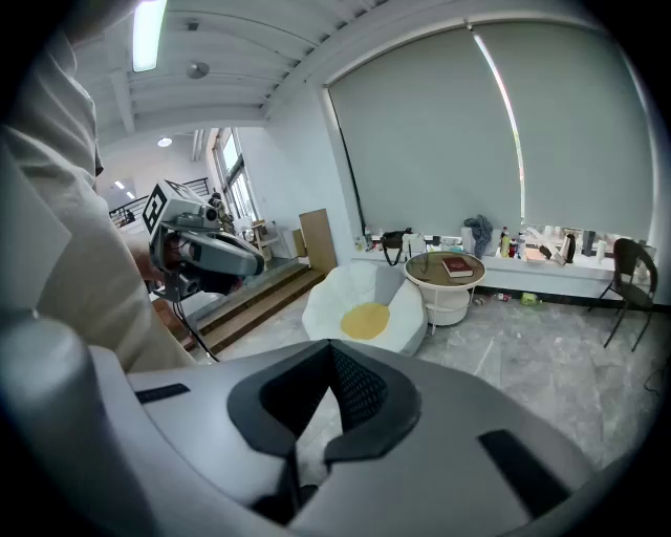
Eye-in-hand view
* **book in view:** Yes.
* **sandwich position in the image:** Not in this picture.
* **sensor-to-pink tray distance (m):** No pink tray in view.
